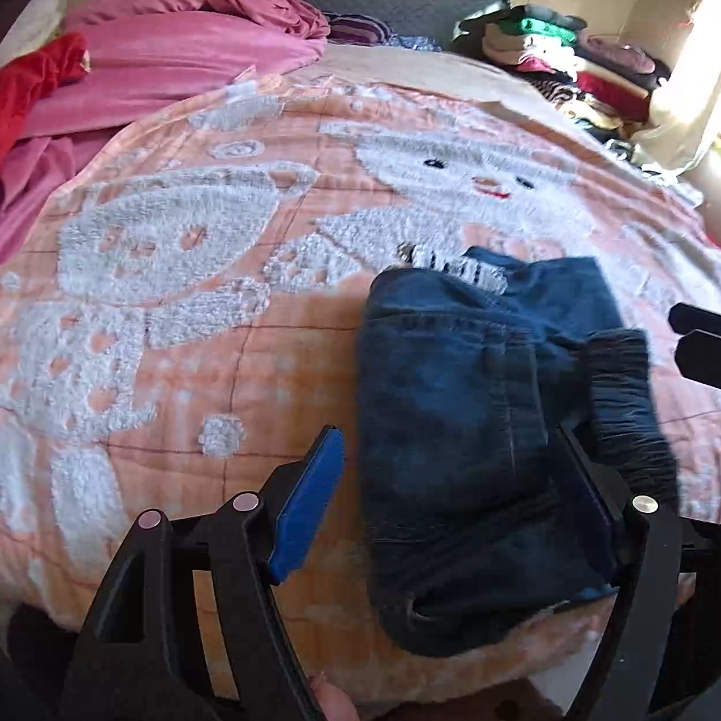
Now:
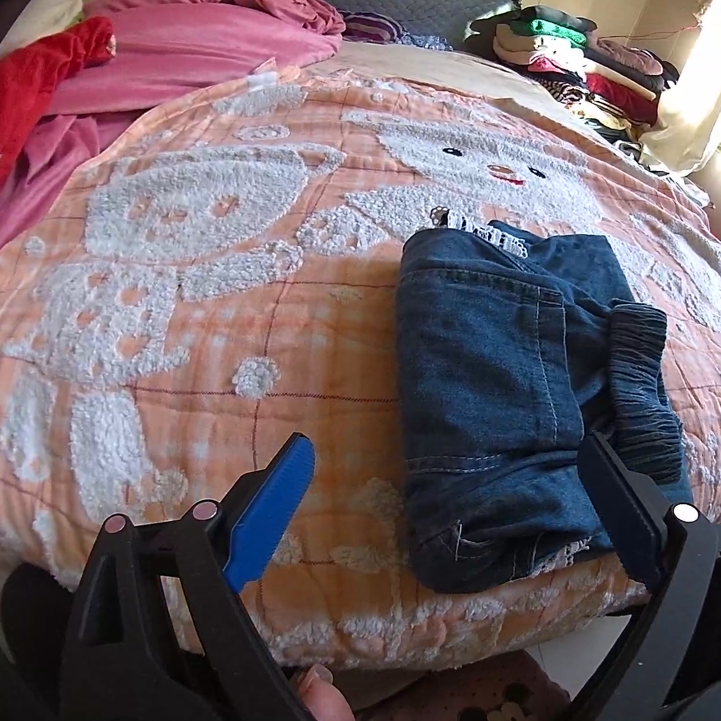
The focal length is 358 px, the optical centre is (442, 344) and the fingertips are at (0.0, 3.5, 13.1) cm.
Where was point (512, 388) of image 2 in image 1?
[470, 444]
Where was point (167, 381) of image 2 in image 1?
[138, 437]
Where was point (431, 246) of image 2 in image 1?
[391, 289]
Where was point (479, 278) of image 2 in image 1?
[440, 321]
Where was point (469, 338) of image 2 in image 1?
[423, 394]
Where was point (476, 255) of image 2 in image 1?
[440, 296]
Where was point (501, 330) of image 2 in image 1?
[461, 377]
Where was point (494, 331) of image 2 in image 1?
[453, 380]
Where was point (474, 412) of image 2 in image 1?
[428, 476]
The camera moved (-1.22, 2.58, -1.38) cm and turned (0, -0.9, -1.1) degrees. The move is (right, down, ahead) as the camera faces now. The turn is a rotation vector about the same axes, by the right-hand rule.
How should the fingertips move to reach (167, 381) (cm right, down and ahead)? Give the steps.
In image 1: (138, 437)
Lens distortion: too large to triangulate
Estimated depth ≈ 14.3 cm
Right of the camera ≈ -14.1 cm
Down from the camera ≈ 1.9 cm
From the fingertips = (right, down, depth) - fingertips = (-14.1, 1.9, 14.3) - (0.0, 3.5, 13.1) = (-14.1, -1.6, 1.2) cm
Between the fingers? no
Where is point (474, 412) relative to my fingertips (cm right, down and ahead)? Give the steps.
In image 1: (428, 476)
Lens distortion: too large to triangulate
Estimated depth ≈ 13.8 cm
Right of the camera = (x - centre x) * depth / focal length = (474 - 442) * 13.8 / 358 = 1.2 cm
Down from the camera = (y - centre y) * depth / focal length = (412 - 344) * 13.8 / 358 = 2.6 cm
From the fingertips = (right, down, depth) - fingertips = (1.2, 2.6, 13.8) - (0.0, 3.5, 13.1) = (1.2, -0.9, 0.7) cm
Between the fingers? maybe
